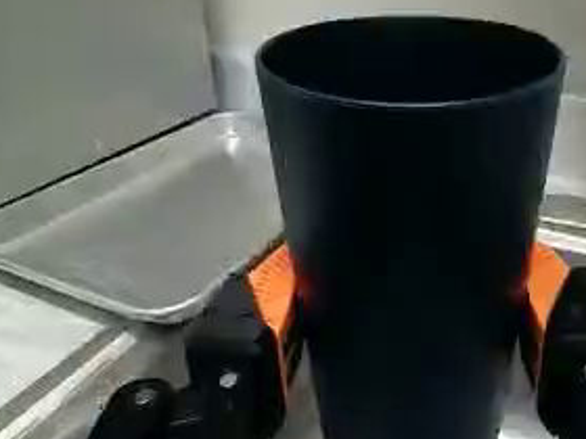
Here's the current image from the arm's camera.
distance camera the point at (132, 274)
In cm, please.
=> 42.0 cm
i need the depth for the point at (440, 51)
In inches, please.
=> 6.2 in
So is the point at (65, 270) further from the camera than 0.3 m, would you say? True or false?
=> true
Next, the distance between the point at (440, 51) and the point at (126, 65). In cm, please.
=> 44.4 cm
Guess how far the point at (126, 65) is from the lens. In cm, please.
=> 53.5 cm
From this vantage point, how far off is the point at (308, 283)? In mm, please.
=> 130 mm
